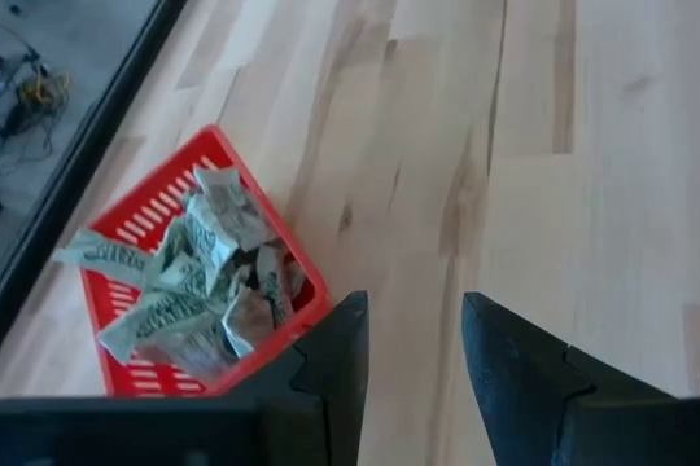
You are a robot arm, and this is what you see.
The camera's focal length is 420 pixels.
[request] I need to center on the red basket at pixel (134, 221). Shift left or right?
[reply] Left.
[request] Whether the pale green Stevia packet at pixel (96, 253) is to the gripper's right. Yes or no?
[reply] No.
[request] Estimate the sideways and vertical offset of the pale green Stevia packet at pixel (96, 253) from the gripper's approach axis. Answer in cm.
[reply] Left by 17.5cm; down by 3.6cm.
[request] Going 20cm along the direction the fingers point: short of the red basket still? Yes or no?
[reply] No.
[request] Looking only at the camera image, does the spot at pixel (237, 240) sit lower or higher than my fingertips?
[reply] Higher.
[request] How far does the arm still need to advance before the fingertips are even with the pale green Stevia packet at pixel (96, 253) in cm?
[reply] 12.8cm.
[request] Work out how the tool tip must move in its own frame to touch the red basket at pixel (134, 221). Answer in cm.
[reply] Left by 16.5cm; down by 2.6cm; forward by 15.4cm.
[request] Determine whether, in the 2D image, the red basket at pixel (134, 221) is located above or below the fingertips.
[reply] Above.
